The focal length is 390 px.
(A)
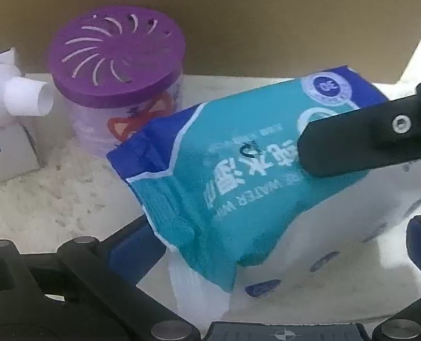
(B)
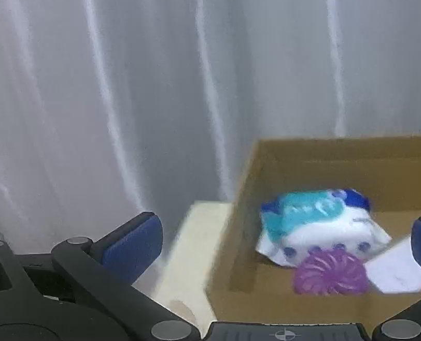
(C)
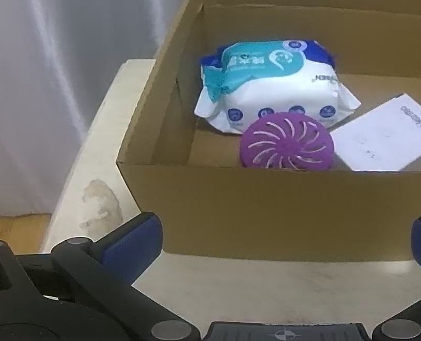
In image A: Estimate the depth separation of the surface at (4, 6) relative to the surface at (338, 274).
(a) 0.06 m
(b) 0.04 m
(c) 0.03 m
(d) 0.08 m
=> c
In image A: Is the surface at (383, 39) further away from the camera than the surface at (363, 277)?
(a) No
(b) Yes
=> b
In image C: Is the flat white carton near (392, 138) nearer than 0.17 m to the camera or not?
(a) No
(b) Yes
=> a
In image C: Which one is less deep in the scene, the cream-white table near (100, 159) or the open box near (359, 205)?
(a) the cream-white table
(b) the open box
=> b
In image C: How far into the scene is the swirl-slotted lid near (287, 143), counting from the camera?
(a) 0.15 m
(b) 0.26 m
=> b
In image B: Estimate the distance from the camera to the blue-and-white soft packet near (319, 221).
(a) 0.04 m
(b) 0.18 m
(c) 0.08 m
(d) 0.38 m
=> d
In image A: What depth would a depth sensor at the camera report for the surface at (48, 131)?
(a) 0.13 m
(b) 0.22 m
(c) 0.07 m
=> b
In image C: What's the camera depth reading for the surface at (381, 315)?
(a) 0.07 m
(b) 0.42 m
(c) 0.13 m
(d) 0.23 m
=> d
